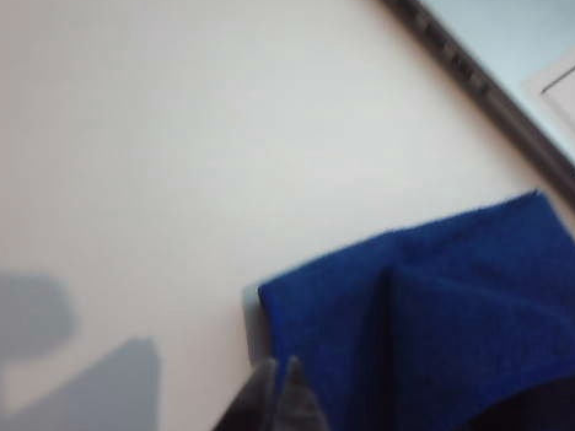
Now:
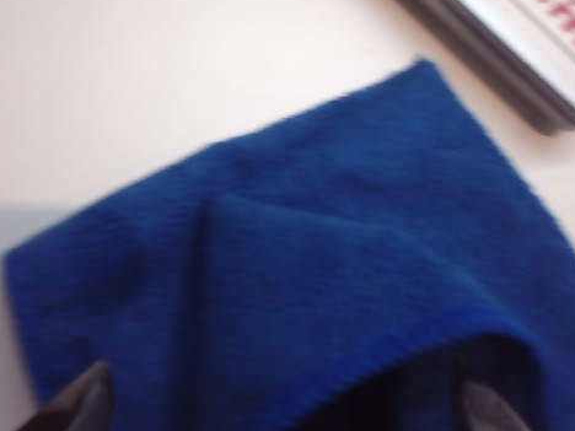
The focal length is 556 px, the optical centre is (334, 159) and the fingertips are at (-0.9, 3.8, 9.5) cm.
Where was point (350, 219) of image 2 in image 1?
[500, 293]
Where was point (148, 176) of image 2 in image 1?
[350, 245]
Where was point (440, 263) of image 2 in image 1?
[570, 327]
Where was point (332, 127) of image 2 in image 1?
[472, 230]
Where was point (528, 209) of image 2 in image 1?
out of view
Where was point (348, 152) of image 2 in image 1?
[484, 250]
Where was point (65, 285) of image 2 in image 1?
[301, 312]
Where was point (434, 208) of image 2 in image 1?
[544, 297]
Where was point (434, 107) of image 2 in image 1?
[544, 226]
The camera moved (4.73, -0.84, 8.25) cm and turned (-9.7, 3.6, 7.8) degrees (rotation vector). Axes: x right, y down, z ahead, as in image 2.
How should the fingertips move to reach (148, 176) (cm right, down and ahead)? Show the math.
Match in image 1: (350, 245)
Lens distortion: small
Without the rotation = (350, 245) rotated by (9.7, -3.6, -7.8) degrees = (320, 150)
Shift in x = 320 - 148 = 172 px
Pixels from centre = 320 - 334 = -14 px
Depth = (focal length * move right - pixels from centre * move ahead) / shift = (556 * 4.73 - (-14) * 8.25) / 172 = (2629.88 - (-115.5)) / 172 = 2745.38 / 172 = 16.0 cm
Right of the camera = (x - centre x) * depth / focal length = (148 - 334) * 16.0 / 556 = -5.4 cm
Down from the camera = (y - centre y) * depth / focal length = (176 - 159) * 16.0 / 556 = 0.5 cm
Offset = (right, down, depth) - fingertips = (-5.4, 0.5, 16.0) - (-0.9, 3.8, 9.5) = (-4.5, -3.3, 6.5) cm
Would closing now pinch that exact spot? no
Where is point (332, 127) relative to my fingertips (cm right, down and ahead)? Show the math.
Match in image 1: (472, 230)
Lens distortion: small
Without the rotation = (472, 230) rotated by (9.7, -3.6, -7.8) degrees = (437, 119)
Shift in x = 437 - 332 = 105 px
Pixels from centre = 437 - 334 = 103 px
Depth = (focal length * move right - pixels from centre * move ahead) / shift = (556 * 4.73 - 103 * 8.25) / 105 = (2629.88 - 849.75) / 105 = 1780.13 / 105 = 17.0 cm
Right of the camera = (x - centre x) * depth / focal length = (332 - 334) * 17.0 / 556 = -0.1 cm
Down from the camera = (y - centre y) * depth / focal length = (127 - 159) * 17.0 / 556 = -1.0 cm
Offset = (right, down, depth) - fingertips = (-0.1, -1.0, 17.0) - (-0.9, 3.8, 9.5) = (0.8, -4.8, 7.5) cm
Would closing now pinch that exact spot? no
